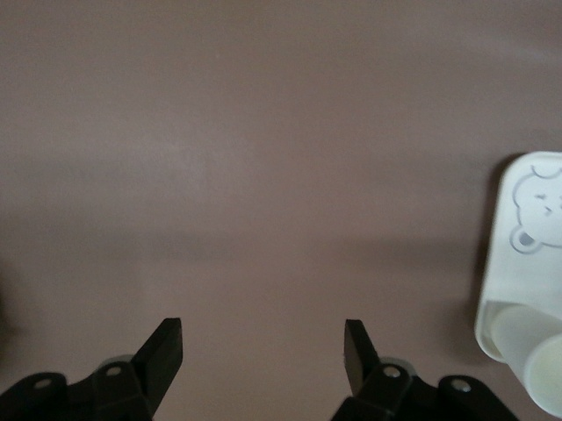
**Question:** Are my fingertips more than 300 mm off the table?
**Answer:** No

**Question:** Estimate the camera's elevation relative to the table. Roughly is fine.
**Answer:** It's 371 mm up.

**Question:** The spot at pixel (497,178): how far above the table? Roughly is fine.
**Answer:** It's 0 mm up.

